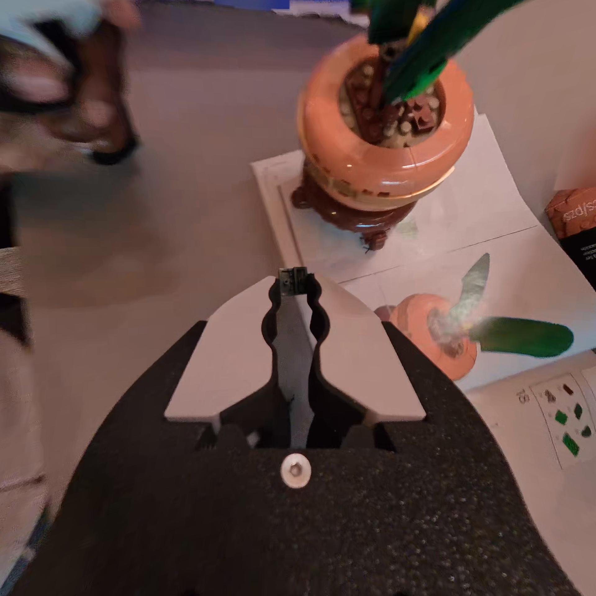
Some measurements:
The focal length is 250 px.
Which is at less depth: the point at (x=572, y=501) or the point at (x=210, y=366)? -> point at (x=210, y=366)
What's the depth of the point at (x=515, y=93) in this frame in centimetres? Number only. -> 19.4
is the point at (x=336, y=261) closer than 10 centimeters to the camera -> No
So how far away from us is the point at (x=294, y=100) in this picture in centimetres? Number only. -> 19.3
